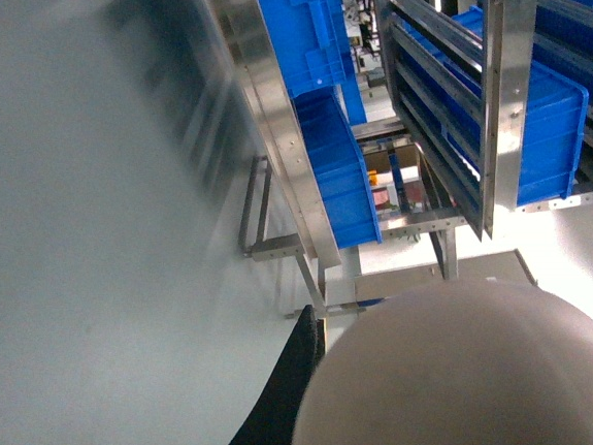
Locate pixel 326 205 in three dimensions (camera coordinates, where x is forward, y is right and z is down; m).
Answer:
(1.245, 0.090, -0.048)

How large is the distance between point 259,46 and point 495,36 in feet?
1.631

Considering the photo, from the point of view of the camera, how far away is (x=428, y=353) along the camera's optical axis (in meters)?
0.080

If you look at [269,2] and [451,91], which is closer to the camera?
[269,2]

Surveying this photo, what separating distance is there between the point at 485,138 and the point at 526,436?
1.086 meters

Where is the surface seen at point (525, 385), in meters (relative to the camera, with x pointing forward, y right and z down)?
(0.071, 0.040, 0.028)

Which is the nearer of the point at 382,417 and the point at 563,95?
the point at 382,417

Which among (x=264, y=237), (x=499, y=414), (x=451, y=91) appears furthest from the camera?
(x=264, y=237)

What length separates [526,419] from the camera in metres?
0.067

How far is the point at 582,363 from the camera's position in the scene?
2.86 inches

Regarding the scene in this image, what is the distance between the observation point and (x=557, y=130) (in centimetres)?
104.1

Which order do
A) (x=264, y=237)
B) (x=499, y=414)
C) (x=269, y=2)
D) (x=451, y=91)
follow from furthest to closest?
(x=264, y=237), (x=451, y=91), (x=269, y=2), (x=499, y=414)

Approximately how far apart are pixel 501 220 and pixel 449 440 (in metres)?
1.280

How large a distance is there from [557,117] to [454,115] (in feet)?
1.282

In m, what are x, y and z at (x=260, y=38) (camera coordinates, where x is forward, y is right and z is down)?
(0.890, -0.076, -0.392)

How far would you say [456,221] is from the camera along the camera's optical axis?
1.401 metres

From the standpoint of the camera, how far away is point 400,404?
0.243 feet

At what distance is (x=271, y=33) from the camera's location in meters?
0.950

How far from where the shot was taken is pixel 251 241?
5.524 ft

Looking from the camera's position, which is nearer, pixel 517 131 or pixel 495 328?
pixel 495 328

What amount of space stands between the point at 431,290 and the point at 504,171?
1.134m

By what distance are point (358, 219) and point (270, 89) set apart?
50.1cm

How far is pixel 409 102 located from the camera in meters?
1.785
